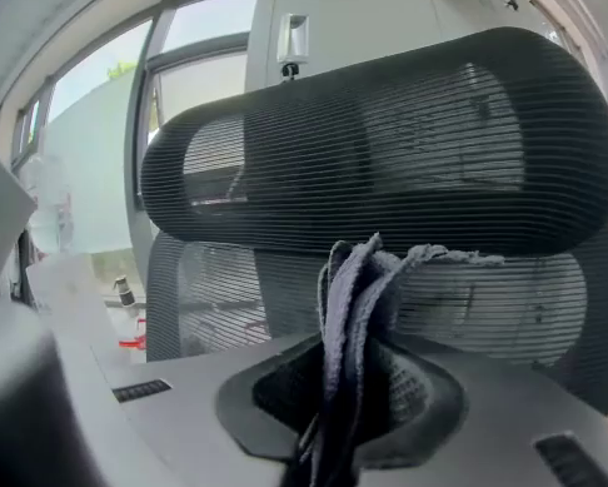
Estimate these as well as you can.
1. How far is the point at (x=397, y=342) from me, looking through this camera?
Approx. 7.4 centimeters
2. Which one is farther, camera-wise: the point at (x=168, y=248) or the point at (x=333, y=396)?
The point at (x=168, y=248)
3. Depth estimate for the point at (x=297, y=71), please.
Approx. 20.3 centimeters
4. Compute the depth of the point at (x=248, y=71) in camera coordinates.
Approx. 20.6 centimeters
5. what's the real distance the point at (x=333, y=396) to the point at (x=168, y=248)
Approx. 27.0 centimeters
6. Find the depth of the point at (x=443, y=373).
Approx. 5.2 centimeters
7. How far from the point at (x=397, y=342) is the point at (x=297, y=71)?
Approx. 30.8 centimeters
